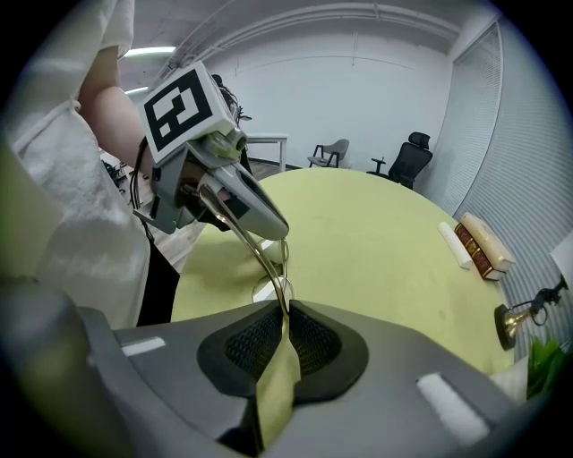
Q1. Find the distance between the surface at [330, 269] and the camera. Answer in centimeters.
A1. about 19.5 centimeters

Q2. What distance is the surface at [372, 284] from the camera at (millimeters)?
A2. about 177 millimeters

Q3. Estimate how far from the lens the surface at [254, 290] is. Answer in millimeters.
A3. about 166 millimeters

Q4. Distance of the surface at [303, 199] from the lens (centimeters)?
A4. about 34.5 centimeters

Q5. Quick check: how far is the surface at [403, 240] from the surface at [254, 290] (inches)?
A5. about 12.9 inches

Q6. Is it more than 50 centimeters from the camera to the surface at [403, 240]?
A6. no

